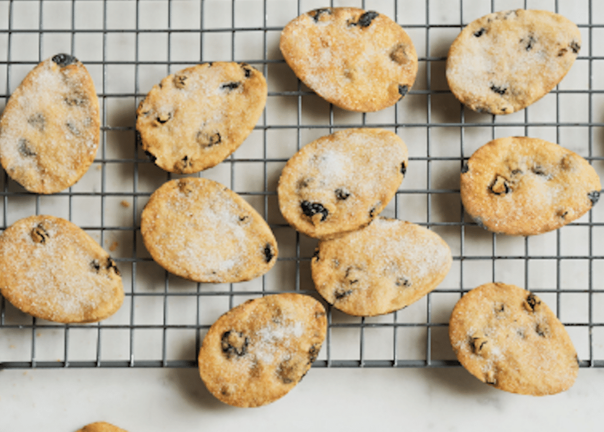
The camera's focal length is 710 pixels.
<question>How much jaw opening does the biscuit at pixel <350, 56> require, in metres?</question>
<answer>0.050 m</answer>
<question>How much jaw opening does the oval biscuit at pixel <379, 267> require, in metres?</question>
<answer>0.048 m</answer>
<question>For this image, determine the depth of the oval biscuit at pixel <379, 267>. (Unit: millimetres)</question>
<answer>359 mm</answer>
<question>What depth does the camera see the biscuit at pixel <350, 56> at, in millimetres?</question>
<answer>362 mm</answer>
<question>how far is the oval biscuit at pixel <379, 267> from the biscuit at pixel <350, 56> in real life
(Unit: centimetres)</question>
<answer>10.8 cm</answer>
